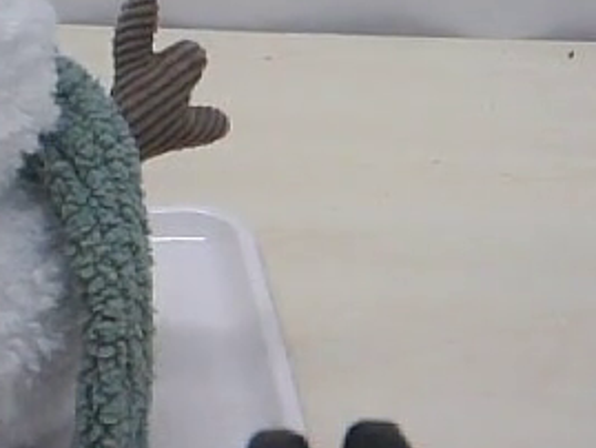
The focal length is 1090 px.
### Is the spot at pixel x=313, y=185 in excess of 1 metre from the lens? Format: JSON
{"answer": false}

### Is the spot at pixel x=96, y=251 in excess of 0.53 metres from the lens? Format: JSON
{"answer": false}

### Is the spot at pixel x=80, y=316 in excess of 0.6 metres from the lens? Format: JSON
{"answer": false}

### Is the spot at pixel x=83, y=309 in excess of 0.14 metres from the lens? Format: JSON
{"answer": true}

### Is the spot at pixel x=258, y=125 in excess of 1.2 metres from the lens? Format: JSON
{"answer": false}

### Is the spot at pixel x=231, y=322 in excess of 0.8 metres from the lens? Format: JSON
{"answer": false}

